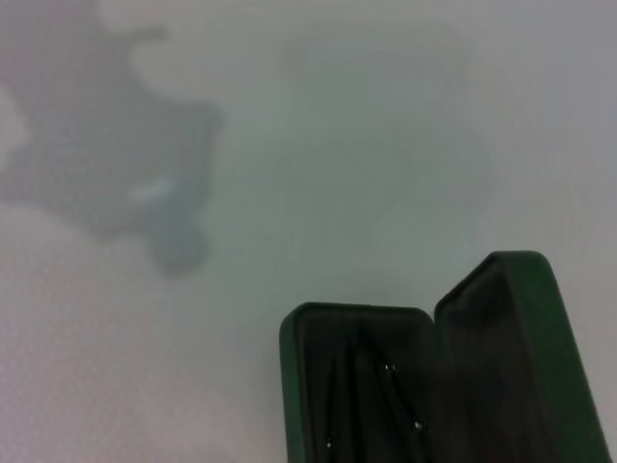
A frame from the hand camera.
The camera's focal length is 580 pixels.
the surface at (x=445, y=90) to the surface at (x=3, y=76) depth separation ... 6.1cm
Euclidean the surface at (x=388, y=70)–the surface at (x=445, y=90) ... 3.4cm
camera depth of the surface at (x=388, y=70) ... 32.6cm
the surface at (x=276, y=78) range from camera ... 30.5cm
